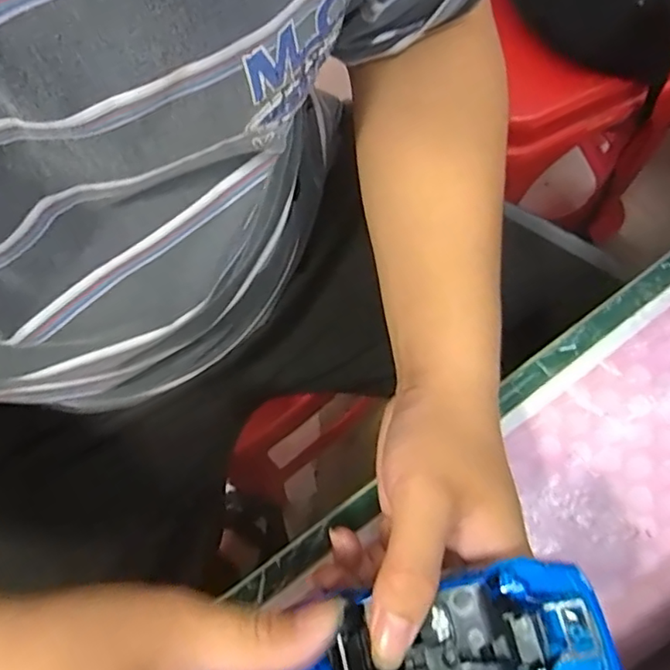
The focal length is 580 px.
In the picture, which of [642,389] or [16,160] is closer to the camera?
[16,160]

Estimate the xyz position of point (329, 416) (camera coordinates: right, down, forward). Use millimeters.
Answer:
(-10, 143, 1040)

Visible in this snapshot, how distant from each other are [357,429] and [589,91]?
0.63m

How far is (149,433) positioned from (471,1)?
35.2 cm

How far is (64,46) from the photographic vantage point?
7.37 inches

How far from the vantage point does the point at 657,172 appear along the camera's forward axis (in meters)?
1.13

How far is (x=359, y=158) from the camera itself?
0.36m

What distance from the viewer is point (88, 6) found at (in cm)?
18.4

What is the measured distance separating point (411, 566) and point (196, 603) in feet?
0.26

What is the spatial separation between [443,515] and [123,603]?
0.391 feet

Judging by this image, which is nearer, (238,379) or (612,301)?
(612,301)

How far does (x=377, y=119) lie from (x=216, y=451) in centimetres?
28.2

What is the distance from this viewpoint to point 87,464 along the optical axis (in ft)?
1.39

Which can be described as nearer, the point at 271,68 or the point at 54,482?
the point at 271,68

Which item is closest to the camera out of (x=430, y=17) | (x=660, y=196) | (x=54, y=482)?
(x=430, y=17)

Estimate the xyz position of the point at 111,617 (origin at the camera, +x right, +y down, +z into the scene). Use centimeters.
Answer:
(-7.6, 9.5, 20.3)

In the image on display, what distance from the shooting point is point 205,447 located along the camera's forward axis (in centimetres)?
45.8

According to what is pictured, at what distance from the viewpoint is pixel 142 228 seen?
0.960 ft

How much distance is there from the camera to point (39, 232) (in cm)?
25.4

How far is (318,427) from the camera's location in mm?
1042

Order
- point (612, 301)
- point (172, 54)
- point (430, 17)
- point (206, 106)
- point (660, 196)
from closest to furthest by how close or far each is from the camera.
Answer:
point (172, 54) < point (206, 106) < point (430, 17) < point (612, 301) < point (660, 196)

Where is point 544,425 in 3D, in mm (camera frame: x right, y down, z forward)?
(115, 49, 322)
